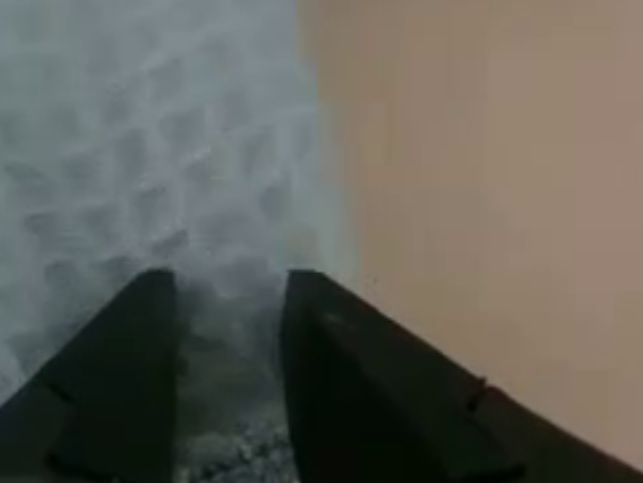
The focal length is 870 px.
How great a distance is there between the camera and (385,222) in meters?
0.133

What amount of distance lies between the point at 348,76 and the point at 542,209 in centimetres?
3.5

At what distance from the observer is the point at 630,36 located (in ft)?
0.468

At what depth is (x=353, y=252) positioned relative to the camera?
13.1 cm

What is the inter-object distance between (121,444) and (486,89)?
93mm

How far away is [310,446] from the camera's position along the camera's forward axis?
9.3 cm

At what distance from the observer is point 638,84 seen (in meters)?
0.142

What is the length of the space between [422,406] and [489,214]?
68 millimetres

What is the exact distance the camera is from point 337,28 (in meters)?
0.134

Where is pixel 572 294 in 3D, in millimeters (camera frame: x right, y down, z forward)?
(36, 7, 137)

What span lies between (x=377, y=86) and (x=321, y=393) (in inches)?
2.39

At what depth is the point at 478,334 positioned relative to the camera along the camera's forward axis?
5.29 inches

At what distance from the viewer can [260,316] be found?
114 mm

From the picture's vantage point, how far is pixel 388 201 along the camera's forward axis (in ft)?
0.438

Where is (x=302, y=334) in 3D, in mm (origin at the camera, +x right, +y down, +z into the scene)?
(-2, 10, 93)

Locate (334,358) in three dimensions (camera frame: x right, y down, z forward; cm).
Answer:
(0.1, 1.1, 8.4)
